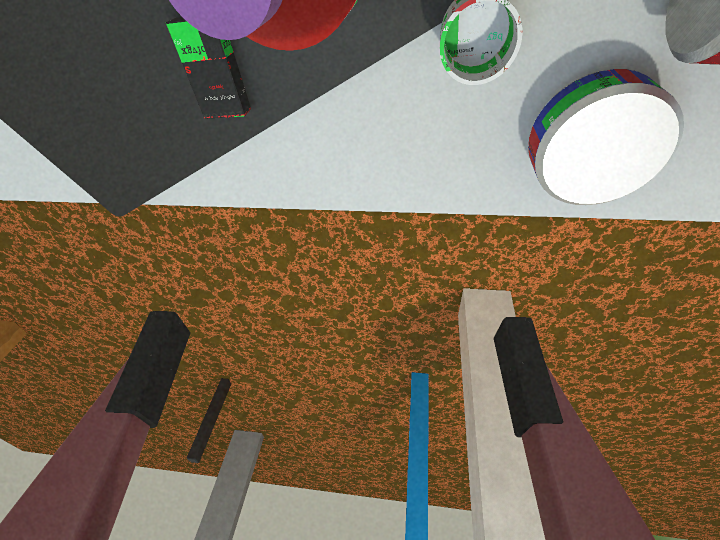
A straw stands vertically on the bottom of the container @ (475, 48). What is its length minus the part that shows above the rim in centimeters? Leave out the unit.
3
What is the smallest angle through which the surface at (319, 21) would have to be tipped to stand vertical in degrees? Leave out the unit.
27
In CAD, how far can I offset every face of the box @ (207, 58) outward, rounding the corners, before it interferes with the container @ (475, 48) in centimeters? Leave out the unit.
14
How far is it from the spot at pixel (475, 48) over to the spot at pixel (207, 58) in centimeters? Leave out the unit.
18
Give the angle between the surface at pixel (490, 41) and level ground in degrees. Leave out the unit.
0
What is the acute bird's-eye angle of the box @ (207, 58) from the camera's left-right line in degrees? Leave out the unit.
83
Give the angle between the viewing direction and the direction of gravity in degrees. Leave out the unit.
45
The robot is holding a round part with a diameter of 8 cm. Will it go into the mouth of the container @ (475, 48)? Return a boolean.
False
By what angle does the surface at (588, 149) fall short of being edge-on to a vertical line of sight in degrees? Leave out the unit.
90
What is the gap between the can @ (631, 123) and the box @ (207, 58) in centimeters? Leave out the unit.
21
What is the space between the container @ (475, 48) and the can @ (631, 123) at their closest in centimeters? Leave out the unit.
5
